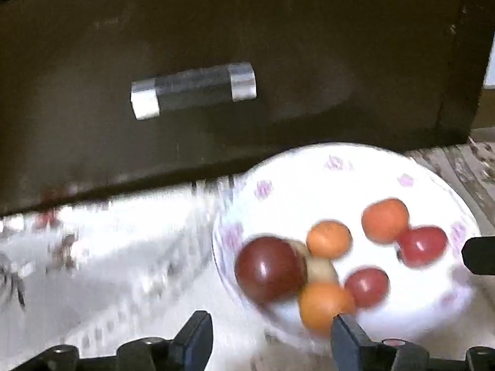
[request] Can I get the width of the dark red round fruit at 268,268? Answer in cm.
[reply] Just about 4.0 centimetres.
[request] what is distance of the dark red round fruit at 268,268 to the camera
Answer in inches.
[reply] 8.8 inches from the camera.
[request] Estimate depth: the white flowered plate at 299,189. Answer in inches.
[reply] Looks like 12.4 inches.
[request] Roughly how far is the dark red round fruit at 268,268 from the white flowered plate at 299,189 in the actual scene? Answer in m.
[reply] My estimate is 0.108 metres.
